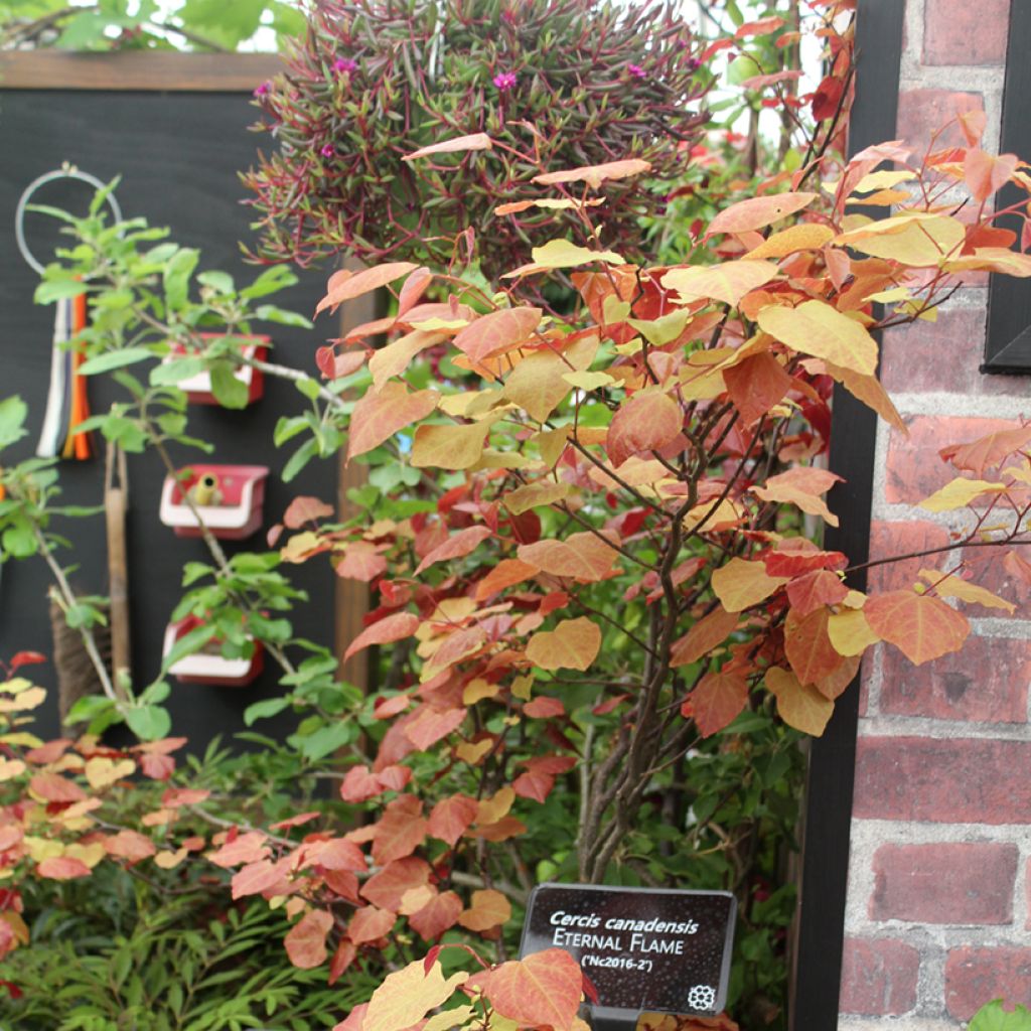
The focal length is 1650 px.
depth of the wall-mounted planter located at [215, 500]: 2.1 metres.
the yellow leaf located at [908, 239] to the spot at [888, 693] straight line: 0.4 metres.
the orange leaf located at [596, 172] z distance from camera: 1.2 metres.
